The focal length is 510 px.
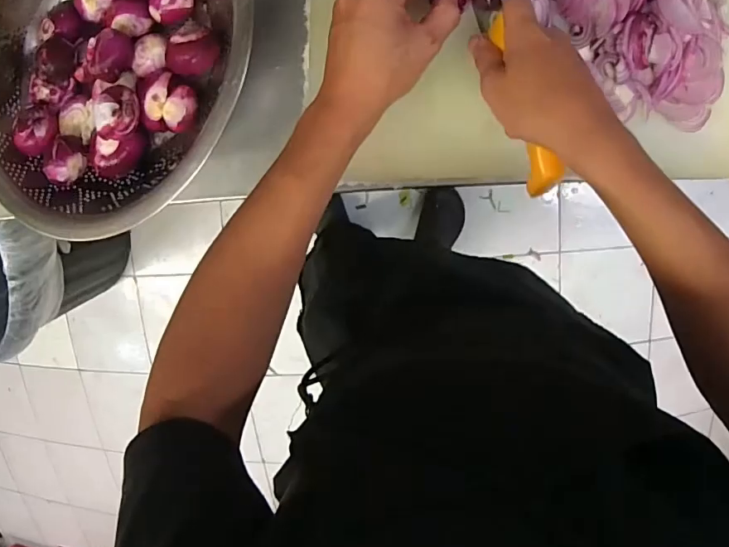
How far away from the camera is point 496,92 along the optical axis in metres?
0.31

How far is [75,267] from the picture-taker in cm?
107.1

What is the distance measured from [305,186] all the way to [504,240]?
106.4 centimetres

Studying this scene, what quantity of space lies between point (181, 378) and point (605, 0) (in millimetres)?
417

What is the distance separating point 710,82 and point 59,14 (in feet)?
1.98

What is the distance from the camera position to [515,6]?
31.4cm

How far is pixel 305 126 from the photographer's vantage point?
337 mm

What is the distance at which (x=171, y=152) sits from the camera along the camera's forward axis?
0.41m

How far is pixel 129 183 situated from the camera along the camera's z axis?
1.333ft

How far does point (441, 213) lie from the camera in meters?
1.29

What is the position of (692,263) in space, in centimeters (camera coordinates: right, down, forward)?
(19.1, -0.3, 25.4)

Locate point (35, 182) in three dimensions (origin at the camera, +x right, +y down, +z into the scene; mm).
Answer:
(-299, -71, 381)

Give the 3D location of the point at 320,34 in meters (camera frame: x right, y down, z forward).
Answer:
(-0.041, -0.189, 0.376)

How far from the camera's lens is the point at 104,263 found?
1221 millimetres

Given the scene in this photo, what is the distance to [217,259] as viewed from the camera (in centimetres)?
31.6

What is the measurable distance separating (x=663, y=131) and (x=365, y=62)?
0.892ft
